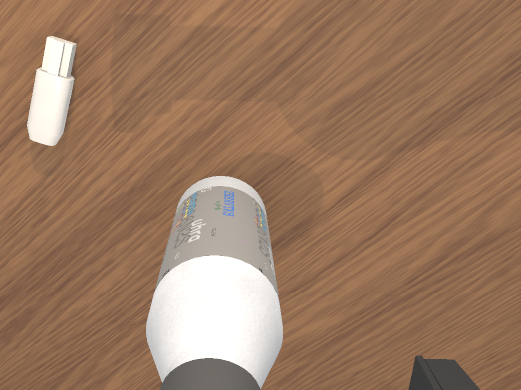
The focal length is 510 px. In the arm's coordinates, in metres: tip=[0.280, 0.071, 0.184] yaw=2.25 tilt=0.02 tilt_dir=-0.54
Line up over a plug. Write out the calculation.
Plug: pixel (52, 92)
Spot straight below the gripper: (207, 165)
Error right in the picture ≈ -0.071 m
Error up in the picture ≈ 0.037 m
Picture right, in the arm's axes = (cos(yaw), sin(yaw)) = (cos(2.25), sin(2.25)) = (-0.628, 0.778)
Picture up, in the arm's axes = (-sin(yaw), cos(yaw)) = (-0.778, -0.628)
Move = error right × picture right + error up × picture up = -0.071 × (-0.628, 0.778) + 0.037 × (-0.778, -0.628) = (0.016, -0.078) m
New position = tip + move = (0.280, 0.071) + (0.016, -0.078) = (0.296, -0.007) m
Length of the move = √(0.016² + (-0.078)²) = 0.080 m
Lined up before the move (within 0.02 m)? 0.080 ≥ 0.02, so no
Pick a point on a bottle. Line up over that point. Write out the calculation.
Bottle: pixel (214, 328)
Spot straight below the gripper: (207, 165)
Error right in the picture ≈ 0.009 m
Error up in the picture ≈ -0.013 m
Picture right, in the arm's axes = (cos(yaw), sin(yaw)) = (cos(2.25), sin(2.25)) = (-0.628, 0.778)
Picture up, in the arm's axes = (-sin(yaw), cos(yaw)) = (-0.778, -0.628)
Move = error right × picture right + error up × picture up = 0.009 × (-0.628, 0.778) + (-0.013) × (-0.778, -0.628) = (0.004, 0.015) m
New position = tip + move = (0.280, 0.071) + (0.004, 0.015) = (0.284, 0.086) m
Length of the move = √(0.004² + 0.015²) = 0.016 m
Lined up before the move (within 0.02 m)? 0.016 < 0.02, so yes
